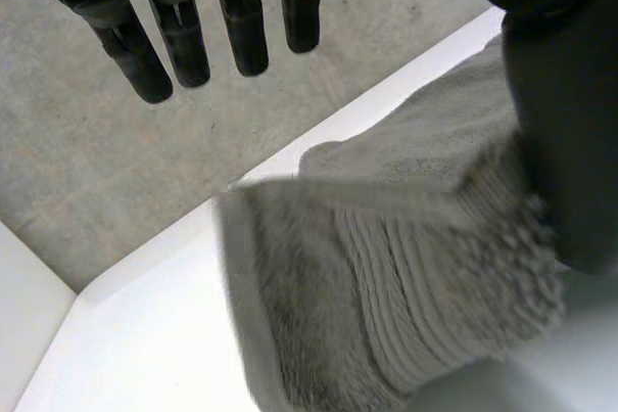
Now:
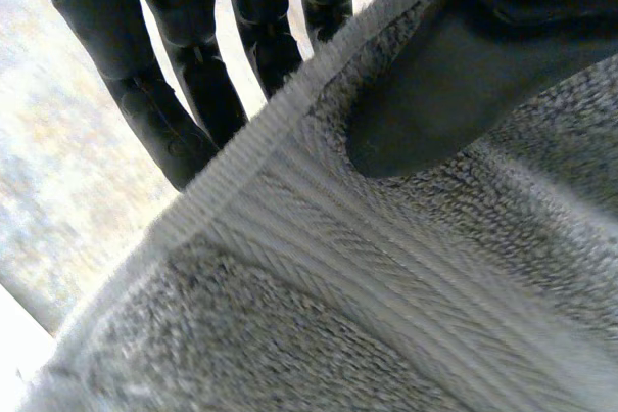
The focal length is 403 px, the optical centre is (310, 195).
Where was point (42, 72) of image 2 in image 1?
out of view
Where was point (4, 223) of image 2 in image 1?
out of view
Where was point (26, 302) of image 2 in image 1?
out of view
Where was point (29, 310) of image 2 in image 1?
out of view
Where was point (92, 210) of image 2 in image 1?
[33, 96]
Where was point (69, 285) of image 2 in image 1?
[13, 171]
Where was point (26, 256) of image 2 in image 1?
out of view
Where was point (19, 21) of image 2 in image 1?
out of view
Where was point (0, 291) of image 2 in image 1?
out of view
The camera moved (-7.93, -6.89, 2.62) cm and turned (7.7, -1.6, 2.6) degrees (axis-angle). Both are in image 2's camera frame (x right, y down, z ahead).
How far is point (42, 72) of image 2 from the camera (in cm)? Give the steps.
Same point in image 1: out of view, so can't triangulate
Estimated depth ≈ 55.6 cm
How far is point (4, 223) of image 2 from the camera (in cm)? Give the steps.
Same point in image 1: out of view, so can't triangulate
Estimated depth ≈ 56.8 cm
